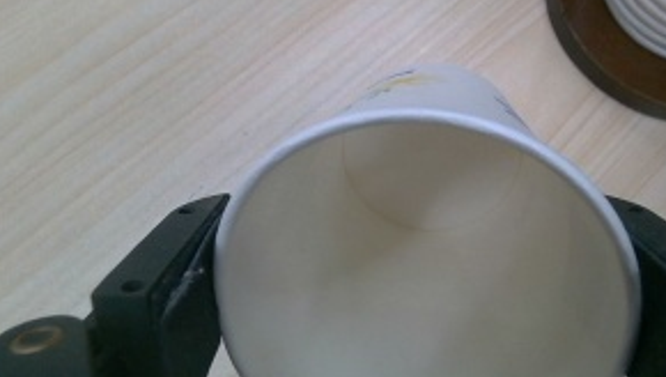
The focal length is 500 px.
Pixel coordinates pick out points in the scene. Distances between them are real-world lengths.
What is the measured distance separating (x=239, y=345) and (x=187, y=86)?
0.437 ft

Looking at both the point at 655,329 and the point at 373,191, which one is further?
the point at 373,191

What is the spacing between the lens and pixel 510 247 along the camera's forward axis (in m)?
0.113

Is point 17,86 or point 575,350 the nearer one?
point 575,350

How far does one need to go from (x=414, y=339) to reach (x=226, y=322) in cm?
3.9

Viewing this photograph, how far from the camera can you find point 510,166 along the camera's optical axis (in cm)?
13.1

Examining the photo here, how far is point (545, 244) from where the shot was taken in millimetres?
98

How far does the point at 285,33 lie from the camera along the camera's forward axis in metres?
0.197

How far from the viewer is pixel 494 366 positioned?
90 millimetres

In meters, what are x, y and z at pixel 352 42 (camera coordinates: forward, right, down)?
(0.196, 0.008, -0.057)

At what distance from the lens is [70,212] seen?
0.596 ft

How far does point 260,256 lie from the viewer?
0.301 ft

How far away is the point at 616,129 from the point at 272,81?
0.438ft

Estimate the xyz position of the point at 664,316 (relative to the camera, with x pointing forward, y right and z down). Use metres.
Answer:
(0.068, 0.047, 0.018)

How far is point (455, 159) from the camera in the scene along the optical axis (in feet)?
0.447

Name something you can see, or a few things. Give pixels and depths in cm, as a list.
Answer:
- cup (426, 297): 11.4 cm

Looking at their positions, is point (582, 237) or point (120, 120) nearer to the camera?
point (582, 237)

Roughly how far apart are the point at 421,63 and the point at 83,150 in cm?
13.1
